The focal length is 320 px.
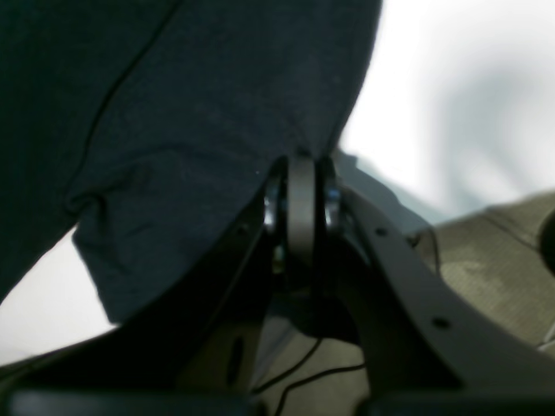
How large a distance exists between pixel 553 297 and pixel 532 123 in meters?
0.857

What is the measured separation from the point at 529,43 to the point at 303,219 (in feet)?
0.278

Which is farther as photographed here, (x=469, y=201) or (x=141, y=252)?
(x=141, y=252)

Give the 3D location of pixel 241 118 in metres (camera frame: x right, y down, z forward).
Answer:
(-0.015, -0.039, 0.140)

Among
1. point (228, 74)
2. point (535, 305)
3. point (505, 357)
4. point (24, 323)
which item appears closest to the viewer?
point (505, 357)

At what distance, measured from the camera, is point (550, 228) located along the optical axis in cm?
65.2

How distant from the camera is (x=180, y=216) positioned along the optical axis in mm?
168

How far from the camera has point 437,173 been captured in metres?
0.107

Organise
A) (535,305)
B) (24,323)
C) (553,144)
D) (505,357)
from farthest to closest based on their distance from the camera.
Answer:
(535,305) → (24,323) → (553,144) → (505,357)

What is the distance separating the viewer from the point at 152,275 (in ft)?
0.590

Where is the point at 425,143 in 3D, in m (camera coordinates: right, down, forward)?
(0.052, -0.023, 0.107)

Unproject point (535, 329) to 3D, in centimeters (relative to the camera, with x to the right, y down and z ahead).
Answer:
(63.4, 30.0, 71.2)

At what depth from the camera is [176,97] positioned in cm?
15.6

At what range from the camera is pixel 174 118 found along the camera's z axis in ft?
0.518

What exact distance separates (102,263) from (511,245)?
837mm

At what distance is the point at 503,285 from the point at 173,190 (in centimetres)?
85.5

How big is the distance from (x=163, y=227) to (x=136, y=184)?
0.027 meters

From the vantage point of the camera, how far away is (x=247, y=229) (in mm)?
88

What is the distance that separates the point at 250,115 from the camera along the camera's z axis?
13.8 cm

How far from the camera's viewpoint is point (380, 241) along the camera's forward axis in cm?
7.7

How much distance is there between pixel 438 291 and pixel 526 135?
0.068 m

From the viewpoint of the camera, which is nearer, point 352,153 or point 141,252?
point 352,153

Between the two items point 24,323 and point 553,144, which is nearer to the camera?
point 553,144
